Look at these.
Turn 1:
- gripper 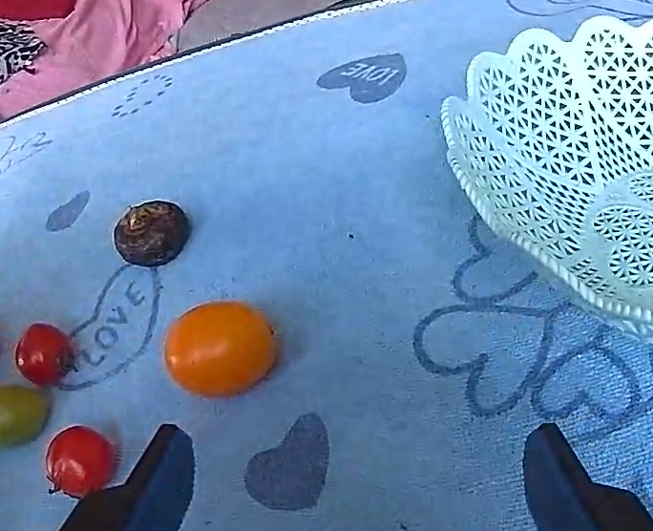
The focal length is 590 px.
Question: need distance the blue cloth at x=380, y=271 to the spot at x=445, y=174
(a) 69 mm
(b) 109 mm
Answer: a

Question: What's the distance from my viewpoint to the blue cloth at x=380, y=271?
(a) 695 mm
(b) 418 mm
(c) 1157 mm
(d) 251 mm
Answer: d

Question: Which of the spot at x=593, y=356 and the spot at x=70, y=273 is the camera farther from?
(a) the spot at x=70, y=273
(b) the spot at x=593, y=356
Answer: a

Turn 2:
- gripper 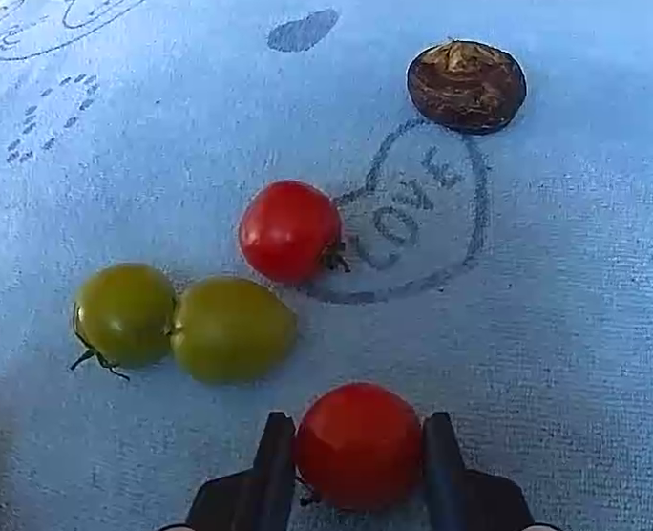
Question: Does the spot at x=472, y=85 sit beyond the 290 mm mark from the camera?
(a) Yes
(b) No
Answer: b

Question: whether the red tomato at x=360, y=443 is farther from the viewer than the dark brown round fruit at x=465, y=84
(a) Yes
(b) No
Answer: b

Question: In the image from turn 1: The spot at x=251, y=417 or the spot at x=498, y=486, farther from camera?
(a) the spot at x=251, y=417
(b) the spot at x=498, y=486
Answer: a

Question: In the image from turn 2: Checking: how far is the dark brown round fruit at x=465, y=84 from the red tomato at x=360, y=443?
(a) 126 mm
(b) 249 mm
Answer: a

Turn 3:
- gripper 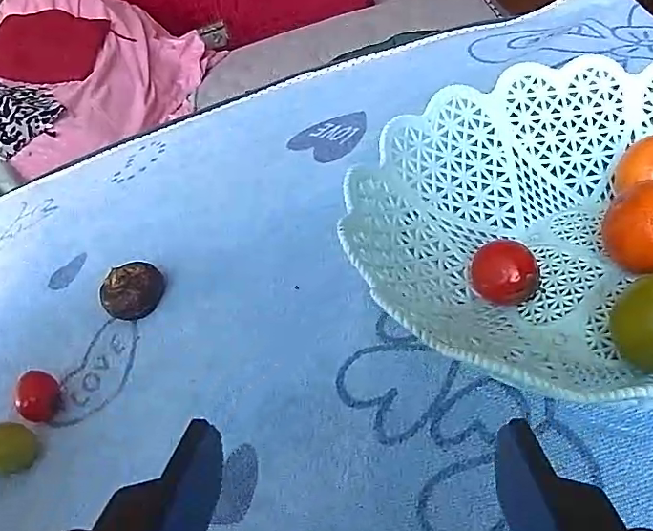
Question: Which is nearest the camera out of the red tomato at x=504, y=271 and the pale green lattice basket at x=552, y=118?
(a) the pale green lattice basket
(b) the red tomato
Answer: b

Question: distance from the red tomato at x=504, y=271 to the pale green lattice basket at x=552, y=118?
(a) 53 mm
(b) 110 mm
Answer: b

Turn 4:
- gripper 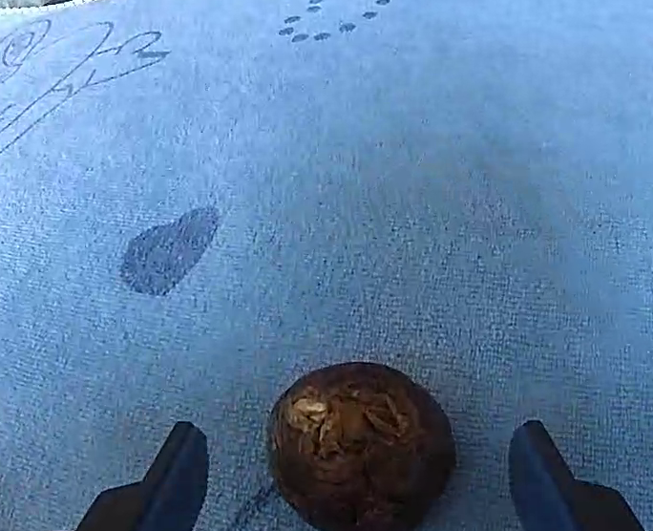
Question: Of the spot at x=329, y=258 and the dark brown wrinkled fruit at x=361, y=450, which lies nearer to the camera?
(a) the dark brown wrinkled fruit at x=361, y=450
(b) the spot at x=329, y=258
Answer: a

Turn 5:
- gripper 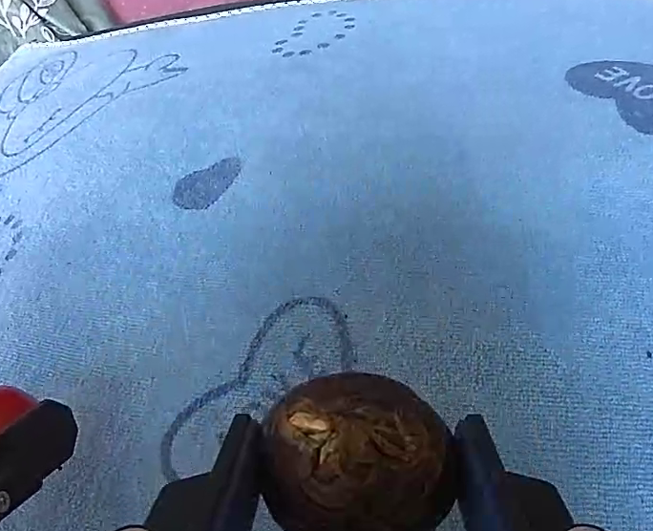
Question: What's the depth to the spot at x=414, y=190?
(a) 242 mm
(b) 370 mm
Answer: a

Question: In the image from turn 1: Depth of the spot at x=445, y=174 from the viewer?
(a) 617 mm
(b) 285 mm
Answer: b

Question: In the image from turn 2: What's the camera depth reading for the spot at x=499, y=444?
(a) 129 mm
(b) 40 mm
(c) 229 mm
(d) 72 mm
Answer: a

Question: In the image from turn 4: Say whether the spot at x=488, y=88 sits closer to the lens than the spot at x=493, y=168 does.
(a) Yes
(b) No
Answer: b

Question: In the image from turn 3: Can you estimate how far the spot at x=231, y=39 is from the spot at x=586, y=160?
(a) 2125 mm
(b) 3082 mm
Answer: b

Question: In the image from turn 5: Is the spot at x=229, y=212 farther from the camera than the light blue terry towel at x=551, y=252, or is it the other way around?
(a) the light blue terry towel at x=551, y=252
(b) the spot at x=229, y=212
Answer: b

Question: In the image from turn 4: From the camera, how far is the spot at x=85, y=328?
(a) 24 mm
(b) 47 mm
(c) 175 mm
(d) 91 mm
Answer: c

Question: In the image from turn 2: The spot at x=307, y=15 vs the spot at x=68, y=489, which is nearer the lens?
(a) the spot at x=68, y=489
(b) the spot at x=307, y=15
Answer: a

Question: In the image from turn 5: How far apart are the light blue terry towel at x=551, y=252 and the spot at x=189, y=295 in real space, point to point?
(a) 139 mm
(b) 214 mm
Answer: a

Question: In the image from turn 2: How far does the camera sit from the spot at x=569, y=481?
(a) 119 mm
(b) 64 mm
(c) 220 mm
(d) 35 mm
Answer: a

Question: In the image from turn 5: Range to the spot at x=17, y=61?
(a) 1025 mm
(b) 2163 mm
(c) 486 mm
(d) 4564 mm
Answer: c

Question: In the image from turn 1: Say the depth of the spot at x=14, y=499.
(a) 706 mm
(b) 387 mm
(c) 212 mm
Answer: c

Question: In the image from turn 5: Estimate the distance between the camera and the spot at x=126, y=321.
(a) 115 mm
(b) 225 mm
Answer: b

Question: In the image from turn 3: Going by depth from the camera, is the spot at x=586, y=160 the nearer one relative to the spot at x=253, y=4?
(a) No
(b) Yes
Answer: b

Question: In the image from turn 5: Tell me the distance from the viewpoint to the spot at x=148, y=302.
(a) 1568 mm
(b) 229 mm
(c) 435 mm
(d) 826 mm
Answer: b

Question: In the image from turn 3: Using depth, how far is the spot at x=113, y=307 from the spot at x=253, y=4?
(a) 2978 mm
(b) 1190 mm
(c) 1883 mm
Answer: a

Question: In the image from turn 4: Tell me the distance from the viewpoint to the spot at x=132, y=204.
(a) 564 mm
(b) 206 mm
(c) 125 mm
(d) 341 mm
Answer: b

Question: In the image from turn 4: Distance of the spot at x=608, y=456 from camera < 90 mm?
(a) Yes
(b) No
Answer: b

